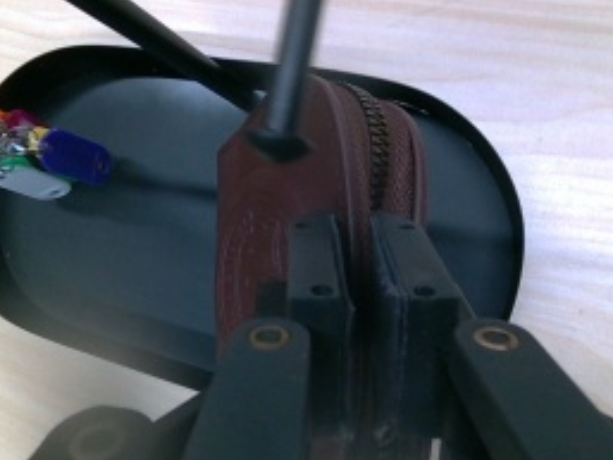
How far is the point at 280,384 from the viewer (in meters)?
0.063

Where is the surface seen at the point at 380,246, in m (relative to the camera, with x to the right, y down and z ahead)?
(0.014, 0.003, 0.096)

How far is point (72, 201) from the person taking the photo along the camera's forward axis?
296mm

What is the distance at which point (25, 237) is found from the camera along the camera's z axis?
0.998 feet

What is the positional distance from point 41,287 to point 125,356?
0.071 metres

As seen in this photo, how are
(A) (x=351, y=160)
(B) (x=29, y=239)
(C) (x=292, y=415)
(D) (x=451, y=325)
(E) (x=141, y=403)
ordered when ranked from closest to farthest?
(C) (x=292, y=415) → (D) (x=451, y=325) → (A) (x=351, y=160) → (E) (x=141, y=403) → (B) (x=29, y=239)

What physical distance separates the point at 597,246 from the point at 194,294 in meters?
0.190

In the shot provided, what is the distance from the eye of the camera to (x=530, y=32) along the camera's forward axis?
233 mm

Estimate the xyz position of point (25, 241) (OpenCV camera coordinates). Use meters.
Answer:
(-0.166, 0.007, 0.304)

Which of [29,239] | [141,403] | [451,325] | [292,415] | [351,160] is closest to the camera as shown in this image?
[292,415]

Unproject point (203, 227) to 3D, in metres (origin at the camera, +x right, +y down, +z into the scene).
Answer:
(-0.053, -0.001, 0.270)

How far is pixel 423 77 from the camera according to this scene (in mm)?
246

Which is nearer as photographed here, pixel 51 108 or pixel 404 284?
pixel 404 284

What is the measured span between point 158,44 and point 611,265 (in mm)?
206

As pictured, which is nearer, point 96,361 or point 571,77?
point 571,77

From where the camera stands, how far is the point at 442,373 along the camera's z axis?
80mm

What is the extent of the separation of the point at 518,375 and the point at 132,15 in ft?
0.567

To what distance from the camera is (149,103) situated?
286 mm

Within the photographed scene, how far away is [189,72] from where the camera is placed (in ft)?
0.758

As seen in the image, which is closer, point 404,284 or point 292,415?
point 292,415

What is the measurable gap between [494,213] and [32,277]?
0.256 meters

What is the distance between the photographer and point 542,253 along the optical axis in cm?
22.5

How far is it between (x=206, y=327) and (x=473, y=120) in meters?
0.165
